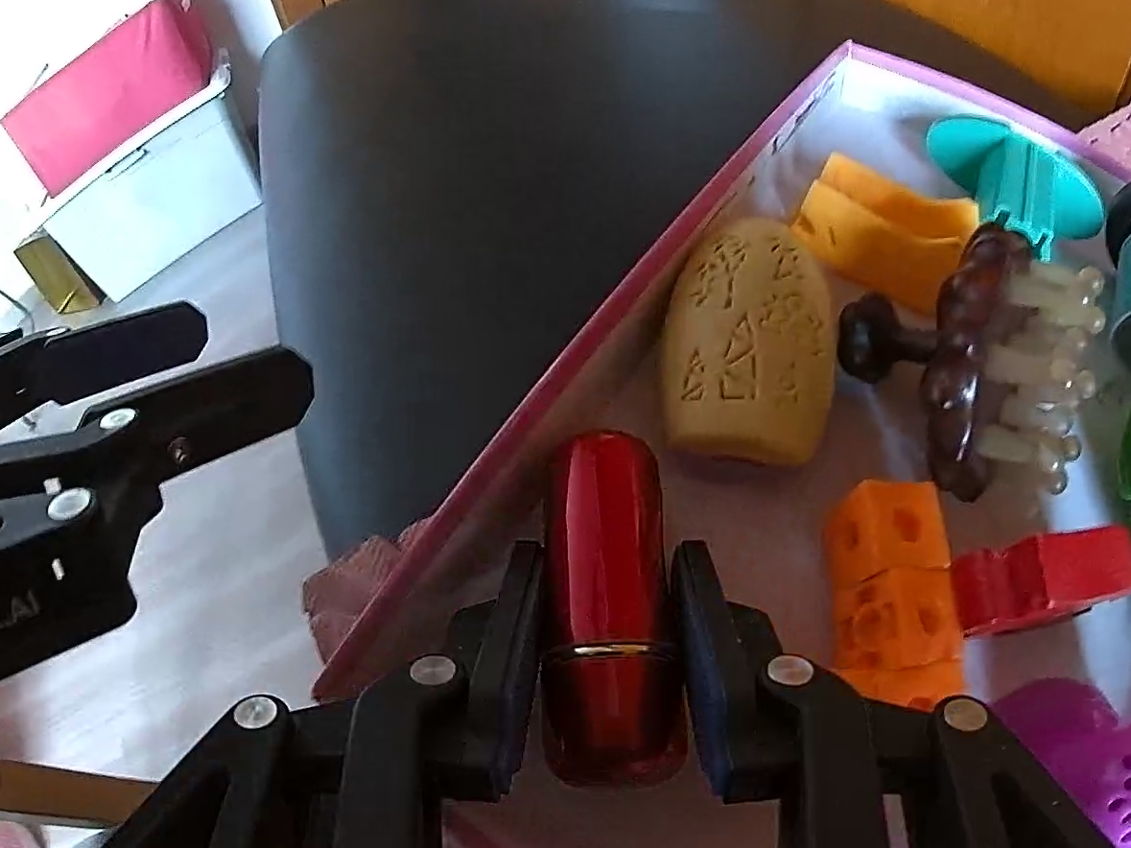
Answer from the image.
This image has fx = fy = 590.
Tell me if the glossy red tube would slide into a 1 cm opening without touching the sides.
No

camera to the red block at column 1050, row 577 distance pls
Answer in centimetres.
8.6 cm

